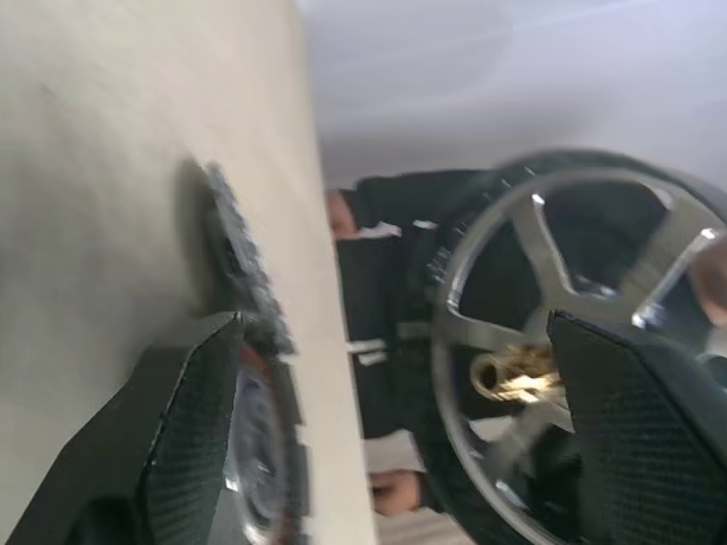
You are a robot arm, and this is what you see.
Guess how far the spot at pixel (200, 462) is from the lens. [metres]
0.077 m

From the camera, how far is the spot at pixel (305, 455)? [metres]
0.228 m

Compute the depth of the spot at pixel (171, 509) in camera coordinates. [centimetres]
6.5 cm

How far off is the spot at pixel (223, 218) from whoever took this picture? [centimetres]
21.7 cm

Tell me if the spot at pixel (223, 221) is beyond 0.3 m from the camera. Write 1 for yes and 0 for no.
0

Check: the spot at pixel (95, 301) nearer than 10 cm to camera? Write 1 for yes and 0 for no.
0

